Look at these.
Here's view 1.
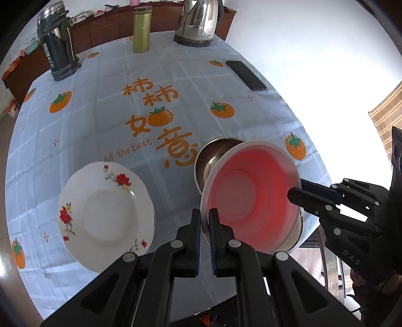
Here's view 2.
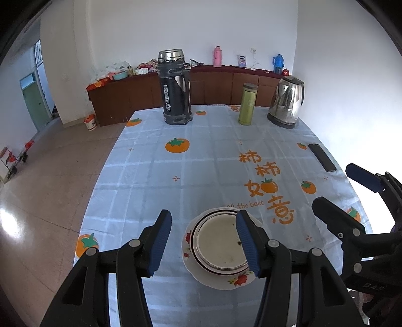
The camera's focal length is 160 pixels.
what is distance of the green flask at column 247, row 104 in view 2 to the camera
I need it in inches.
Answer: 22.9 inches.
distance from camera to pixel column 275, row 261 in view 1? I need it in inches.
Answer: 2.5 inches.
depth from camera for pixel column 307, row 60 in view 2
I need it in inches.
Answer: 58.6 inches.
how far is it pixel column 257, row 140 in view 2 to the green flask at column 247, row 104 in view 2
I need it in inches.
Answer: 6.4 inches.
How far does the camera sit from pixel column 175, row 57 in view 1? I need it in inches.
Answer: 15.8 inches.
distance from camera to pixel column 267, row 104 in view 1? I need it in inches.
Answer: 15.8 inches.
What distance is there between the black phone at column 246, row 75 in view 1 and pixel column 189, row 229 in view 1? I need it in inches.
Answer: 20.2 inches.
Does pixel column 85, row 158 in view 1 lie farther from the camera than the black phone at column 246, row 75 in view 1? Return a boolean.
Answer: False
